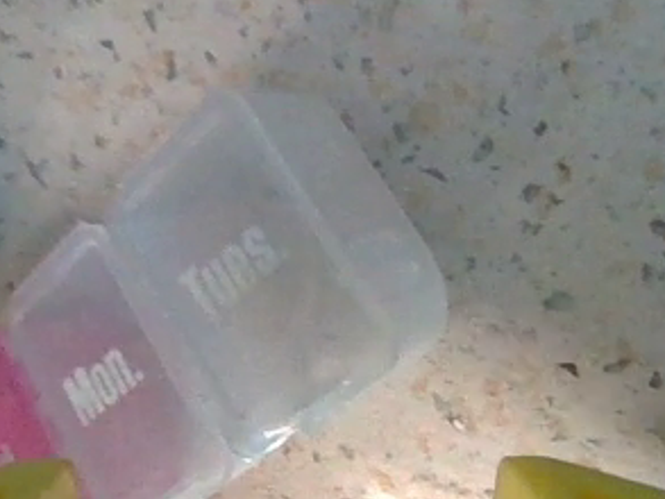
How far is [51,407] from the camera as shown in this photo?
12.6 centimetres

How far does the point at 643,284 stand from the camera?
10.5 centimetres

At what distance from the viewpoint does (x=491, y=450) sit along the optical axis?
118 mm

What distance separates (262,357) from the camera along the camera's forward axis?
10.8 centimetres

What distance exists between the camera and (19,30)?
15.4 centimetres

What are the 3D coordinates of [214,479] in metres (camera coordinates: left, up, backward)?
(0.015, -0.029, -0.115)

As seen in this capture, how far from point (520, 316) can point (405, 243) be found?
17 mm

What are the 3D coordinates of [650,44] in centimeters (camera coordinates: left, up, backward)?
(-3.5, 2.3, -10.0)

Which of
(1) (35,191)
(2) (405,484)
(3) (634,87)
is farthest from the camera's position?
(1) (35,191)

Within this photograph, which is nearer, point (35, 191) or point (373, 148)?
point (373, 148)

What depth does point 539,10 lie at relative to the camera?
10.6 cm

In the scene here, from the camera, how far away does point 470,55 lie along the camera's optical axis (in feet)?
0.364

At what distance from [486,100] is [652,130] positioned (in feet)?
0.065

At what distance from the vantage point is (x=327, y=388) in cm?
10.4

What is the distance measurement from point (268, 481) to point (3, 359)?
44 millimetres

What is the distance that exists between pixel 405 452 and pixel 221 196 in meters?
0.044

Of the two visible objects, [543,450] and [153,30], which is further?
[153,30]

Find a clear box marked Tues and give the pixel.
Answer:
(268, 266)
